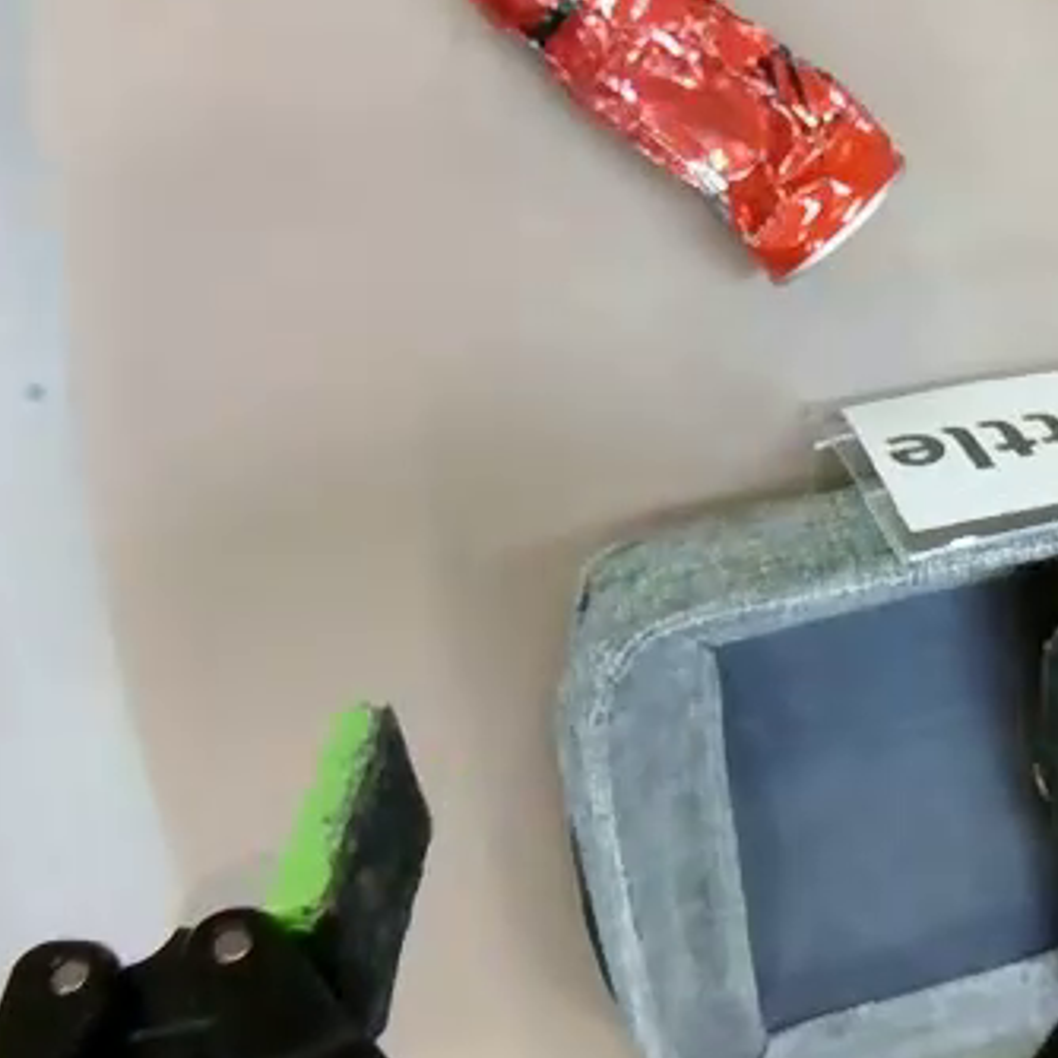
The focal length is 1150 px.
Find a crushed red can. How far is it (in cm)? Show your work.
Position in the image: (695, 83)
Opposite edges: (619, 132), (731, 11)
Size in pixels = sqrt((731 - 619)^2 + (132 - 11)^2) = 165 px
Actual size: about 4.5 cm
Depth = focal length * actual size / size in pixels = 1150 * 4.5 / 165 = 31.4 cm
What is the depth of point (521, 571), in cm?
34.3
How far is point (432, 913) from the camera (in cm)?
35.2
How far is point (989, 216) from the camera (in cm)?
35.1
